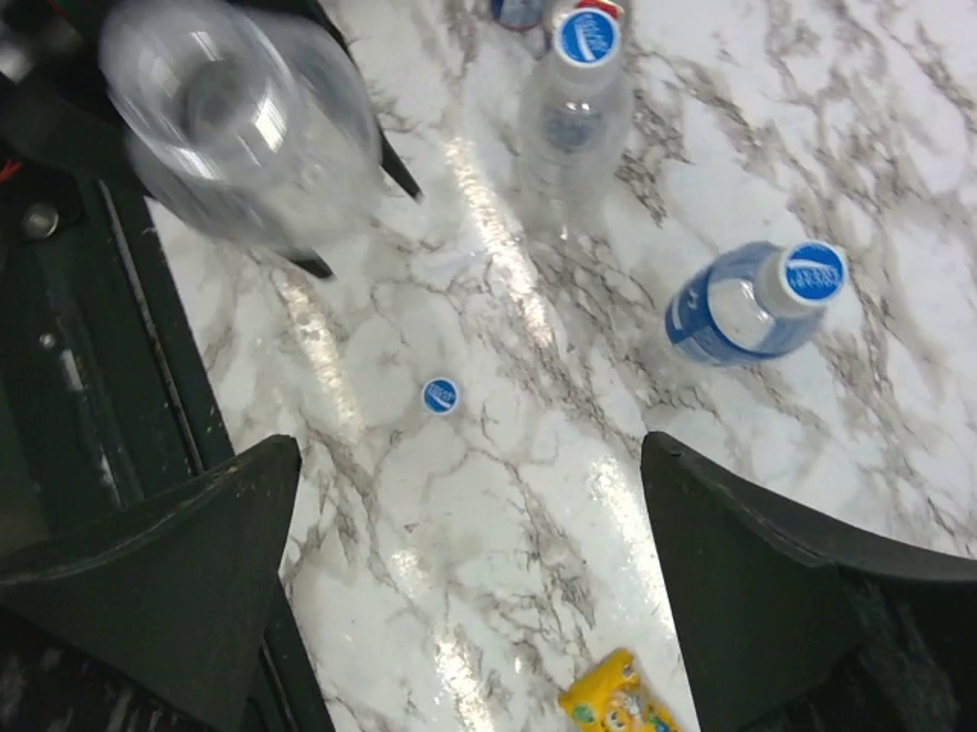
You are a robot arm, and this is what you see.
Suppose you drive the end effector forward by 84 millimetres. Would you still come up short of the blue bottle cap at [438, 395]?
A) Yes
B) No
Answer: A) Yes
For alignment with the blue bottle cap at [438, 395], is a rightward move of the end effector required?
A) Yes
B) No
Answer: B) No
